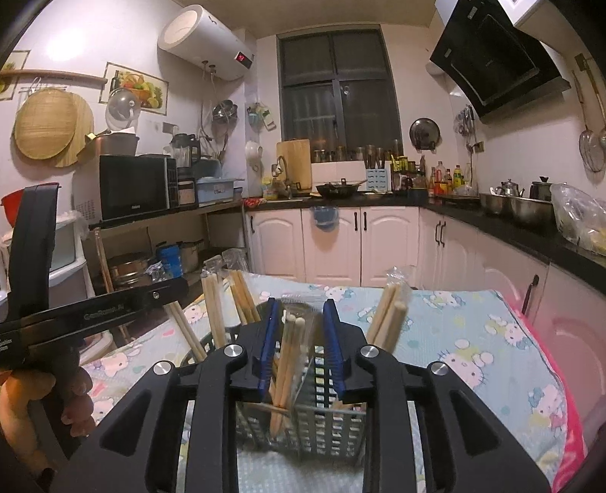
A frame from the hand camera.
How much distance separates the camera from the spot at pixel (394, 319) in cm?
Approx. 11.5 centimetres

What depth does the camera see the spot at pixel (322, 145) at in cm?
Approx. 211.0 centimetres

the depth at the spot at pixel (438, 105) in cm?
Approx. 161.5 centimetres

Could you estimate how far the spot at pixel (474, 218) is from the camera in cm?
Approx. 65.9 centimetres

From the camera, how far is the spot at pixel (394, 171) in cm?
Approx. 185.3 centimetres

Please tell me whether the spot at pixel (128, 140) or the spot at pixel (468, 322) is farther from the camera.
The spot at pixel (128, 140)

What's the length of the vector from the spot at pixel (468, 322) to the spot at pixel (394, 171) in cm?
Approx. 174.8 centimetres

